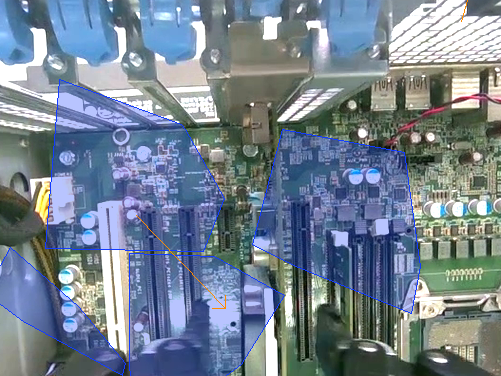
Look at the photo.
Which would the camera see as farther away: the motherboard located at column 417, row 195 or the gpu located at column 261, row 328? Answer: The motherboard.
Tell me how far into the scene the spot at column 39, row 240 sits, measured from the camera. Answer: 194 mm.
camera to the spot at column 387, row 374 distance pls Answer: 89 mm.
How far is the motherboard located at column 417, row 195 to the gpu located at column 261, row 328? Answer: 132 mm.
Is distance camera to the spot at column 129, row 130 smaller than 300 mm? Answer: Yes.
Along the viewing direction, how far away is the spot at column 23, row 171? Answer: 189 mm.
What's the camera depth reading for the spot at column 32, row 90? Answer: 107 mm.
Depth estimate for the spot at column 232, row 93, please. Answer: 115 mm.
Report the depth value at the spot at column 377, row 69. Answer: 99 mm.
